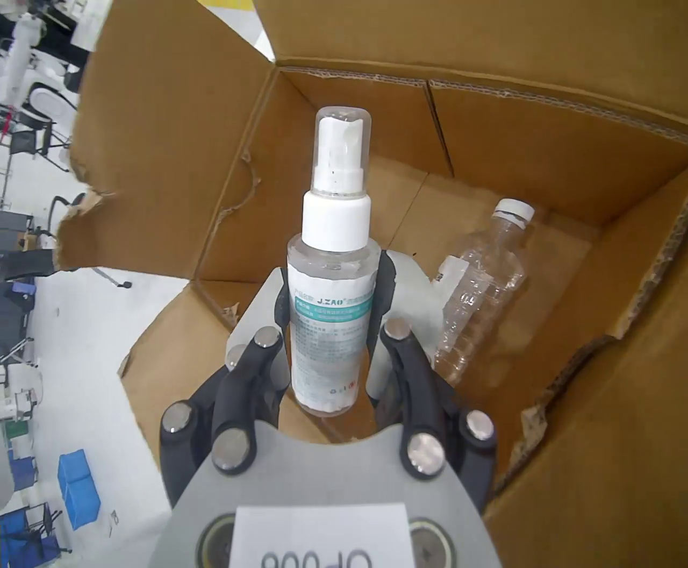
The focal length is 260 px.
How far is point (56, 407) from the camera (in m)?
2.678
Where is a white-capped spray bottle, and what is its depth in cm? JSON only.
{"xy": [333, 259], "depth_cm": 9.4}
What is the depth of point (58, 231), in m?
0.177
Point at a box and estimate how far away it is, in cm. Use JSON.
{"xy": [562, 109], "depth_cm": 11.7}
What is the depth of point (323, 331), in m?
0.104
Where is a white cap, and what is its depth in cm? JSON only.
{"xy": [517, 212], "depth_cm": 20.7}
